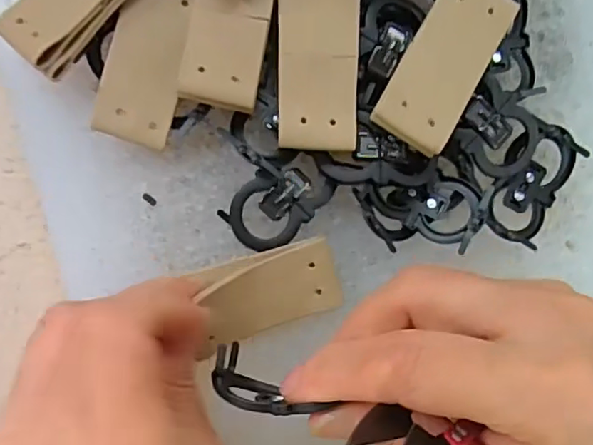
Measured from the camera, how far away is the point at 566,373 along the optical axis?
12.7cm

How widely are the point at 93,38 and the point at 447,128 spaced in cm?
12.8

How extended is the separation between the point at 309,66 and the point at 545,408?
137 mm

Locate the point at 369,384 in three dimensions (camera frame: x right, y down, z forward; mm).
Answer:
(18, 40, 135)

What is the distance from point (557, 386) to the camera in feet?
0.414

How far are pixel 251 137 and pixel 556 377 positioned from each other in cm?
14.5

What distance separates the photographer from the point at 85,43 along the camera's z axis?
0.212 meters

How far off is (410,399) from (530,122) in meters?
0.136

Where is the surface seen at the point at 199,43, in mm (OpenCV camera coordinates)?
(-33, -61, 211)

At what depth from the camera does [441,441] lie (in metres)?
0.140

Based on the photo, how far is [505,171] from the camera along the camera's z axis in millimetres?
228

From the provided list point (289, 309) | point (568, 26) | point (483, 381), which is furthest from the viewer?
point (568, 26)

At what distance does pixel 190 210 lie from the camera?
0.223 meters

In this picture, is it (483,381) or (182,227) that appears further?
(182,227)

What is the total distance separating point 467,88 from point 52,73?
0.146m

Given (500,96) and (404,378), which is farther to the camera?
(500,96)

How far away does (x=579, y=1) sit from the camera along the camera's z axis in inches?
9.71

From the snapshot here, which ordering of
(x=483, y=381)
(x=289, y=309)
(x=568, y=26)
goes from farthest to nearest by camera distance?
1. (x=568, y=26)
2. (x=289, y=309)
3. (x=483, y=381)

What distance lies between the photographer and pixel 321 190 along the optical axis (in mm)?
221

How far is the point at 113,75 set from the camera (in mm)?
214

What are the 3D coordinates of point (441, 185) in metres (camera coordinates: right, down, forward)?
(0.059, -0.014, 0.230)

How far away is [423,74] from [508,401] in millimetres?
126

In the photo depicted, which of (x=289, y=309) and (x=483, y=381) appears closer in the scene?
(x=483, y=381)
